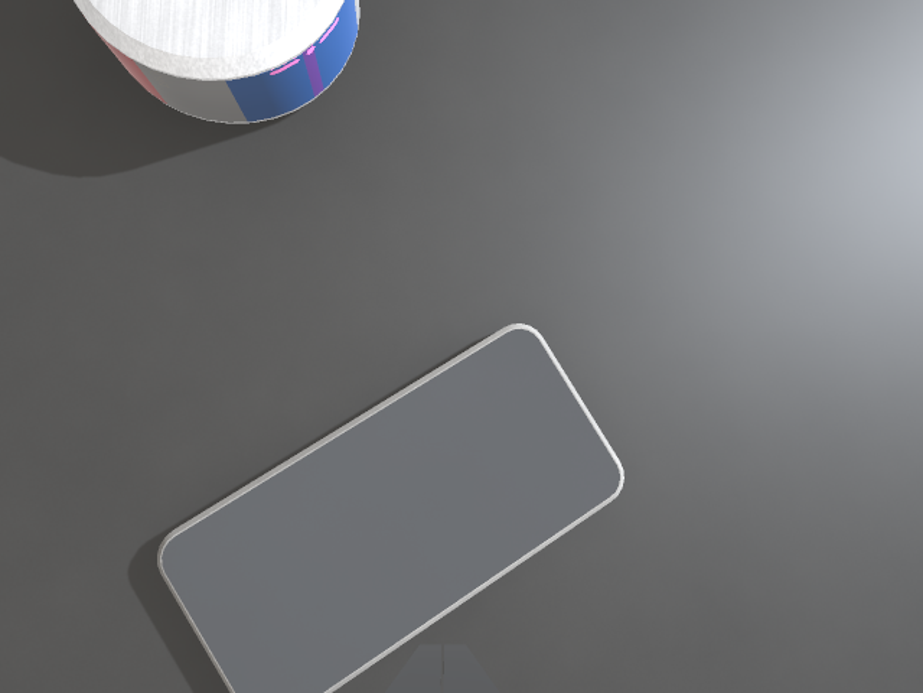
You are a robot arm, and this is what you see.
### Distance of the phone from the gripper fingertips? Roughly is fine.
53 mm from the fingertips.

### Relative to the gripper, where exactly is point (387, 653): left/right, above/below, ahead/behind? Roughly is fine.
Approximately 18 mm left, 30 mm down and 41 mm forward.

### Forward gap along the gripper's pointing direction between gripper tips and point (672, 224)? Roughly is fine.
91 mm or so.

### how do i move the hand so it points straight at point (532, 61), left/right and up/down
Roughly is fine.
Just 34 mm right and 163 mm up.

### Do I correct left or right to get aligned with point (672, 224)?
Right, that's it.

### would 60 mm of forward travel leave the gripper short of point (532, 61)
Yep.

